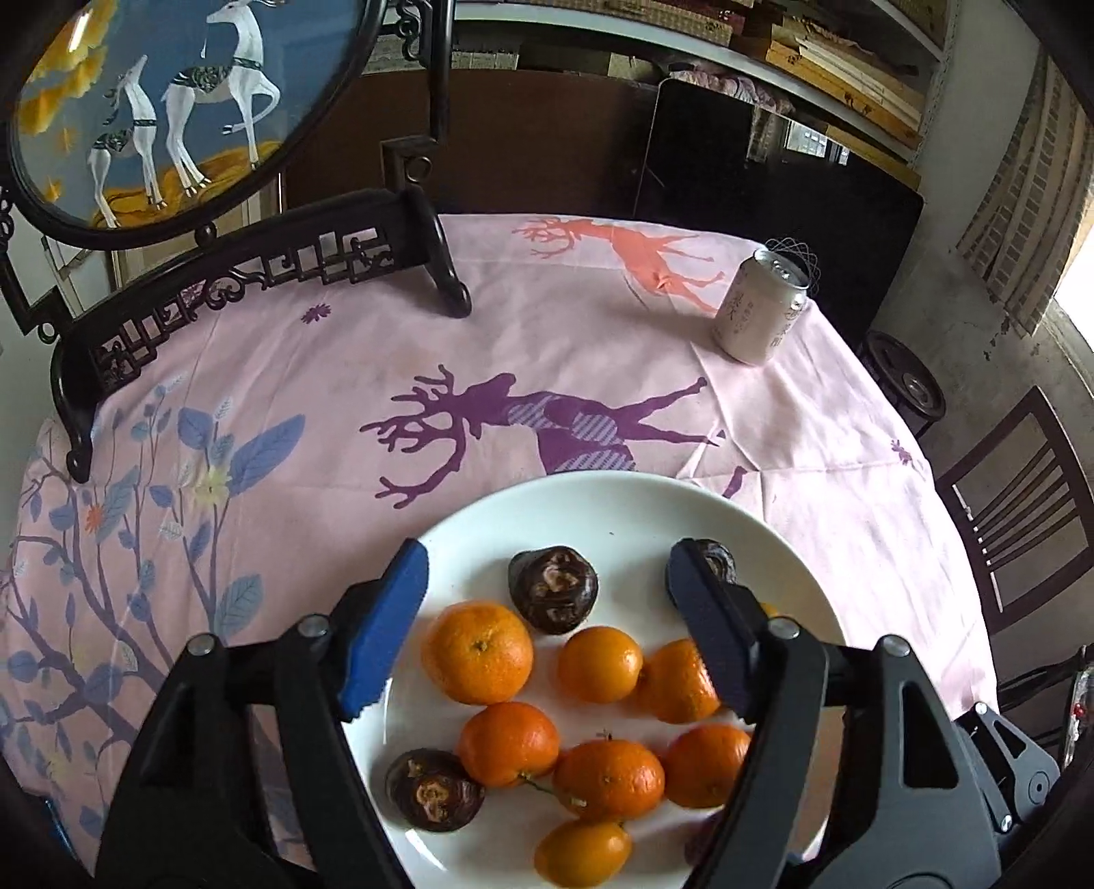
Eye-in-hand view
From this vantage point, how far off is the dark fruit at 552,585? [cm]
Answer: 18.1
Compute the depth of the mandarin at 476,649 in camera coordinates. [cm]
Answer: 14.4
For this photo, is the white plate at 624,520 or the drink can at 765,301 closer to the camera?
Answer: white plate
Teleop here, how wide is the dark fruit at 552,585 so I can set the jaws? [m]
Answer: 0.040
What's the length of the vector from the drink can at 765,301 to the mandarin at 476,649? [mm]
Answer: 312
